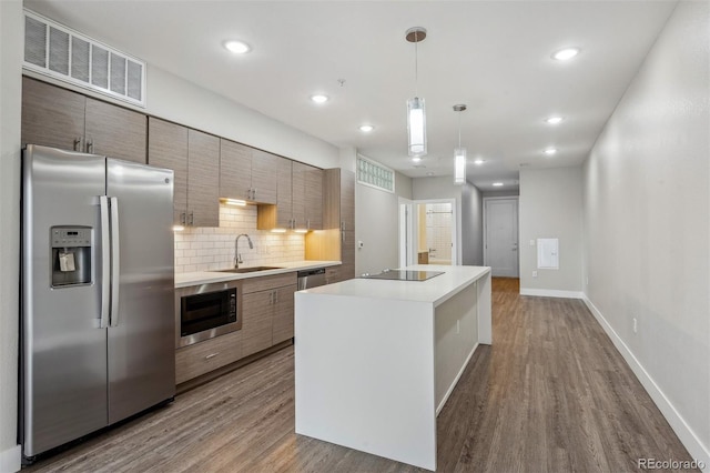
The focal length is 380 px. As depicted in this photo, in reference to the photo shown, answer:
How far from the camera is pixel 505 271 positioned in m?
11.1

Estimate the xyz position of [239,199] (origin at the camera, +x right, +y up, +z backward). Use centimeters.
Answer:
(-117, 38, -381)

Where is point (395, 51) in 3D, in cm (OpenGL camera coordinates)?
(30, 135, -276)

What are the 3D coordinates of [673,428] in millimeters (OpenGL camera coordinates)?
(1971, -1183, -2330)

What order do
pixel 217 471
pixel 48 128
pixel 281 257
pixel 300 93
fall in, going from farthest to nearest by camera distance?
pixel 281 257, pixel 300 93, pixel 48 128, pixel 217 471

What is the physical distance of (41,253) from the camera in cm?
204

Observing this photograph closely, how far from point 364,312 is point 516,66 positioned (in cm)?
235

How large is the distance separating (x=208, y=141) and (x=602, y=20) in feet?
10.4

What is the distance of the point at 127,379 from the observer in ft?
8.00

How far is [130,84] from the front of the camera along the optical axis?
9.25 feet

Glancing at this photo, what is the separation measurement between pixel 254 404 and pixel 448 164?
18.0 feet

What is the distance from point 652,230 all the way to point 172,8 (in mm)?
3528

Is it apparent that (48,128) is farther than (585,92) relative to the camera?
No

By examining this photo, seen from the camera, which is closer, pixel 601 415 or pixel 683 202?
pixel 683 202

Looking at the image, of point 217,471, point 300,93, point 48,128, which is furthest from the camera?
point 300,93

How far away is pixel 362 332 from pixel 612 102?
3.64 metres

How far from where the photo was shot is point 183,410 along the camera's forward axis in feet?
8.79

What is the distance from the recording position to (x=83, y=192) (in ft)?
7.28

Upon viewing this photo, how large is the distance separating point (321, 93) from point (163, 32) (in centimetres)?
143

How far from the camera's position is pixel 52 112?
2.35 meters

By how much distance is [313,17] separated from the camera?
2.35 m

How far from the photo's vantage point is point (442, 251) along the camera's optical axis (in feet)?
34.6

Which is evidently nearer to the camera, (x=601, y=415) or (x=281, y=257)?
(x=601, y=415)
